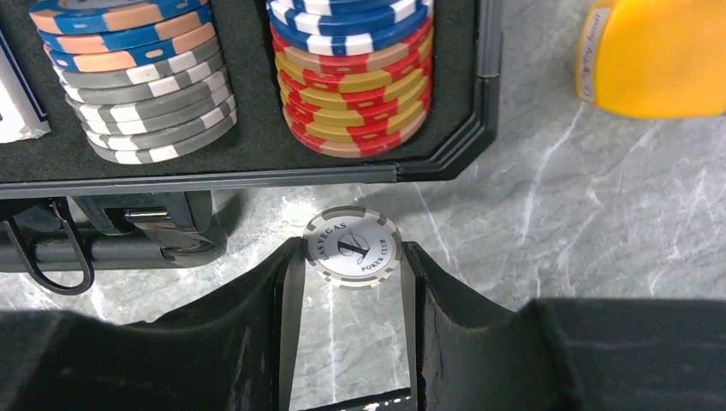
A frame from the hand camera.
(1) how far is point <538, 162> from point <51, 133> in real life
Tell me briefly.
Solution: Roughly 0.164 m.
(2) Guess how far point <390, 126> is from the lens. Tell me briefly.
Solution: Looks like 0.088 m.
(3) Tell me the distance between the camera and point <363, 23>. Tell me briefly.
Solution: Somewhere near 0.076 m.
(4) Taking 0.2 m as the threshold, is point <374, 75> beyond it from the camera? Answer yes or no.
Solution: no
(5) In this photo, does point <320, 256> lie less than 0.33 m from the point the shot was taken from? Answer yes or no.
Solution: yes
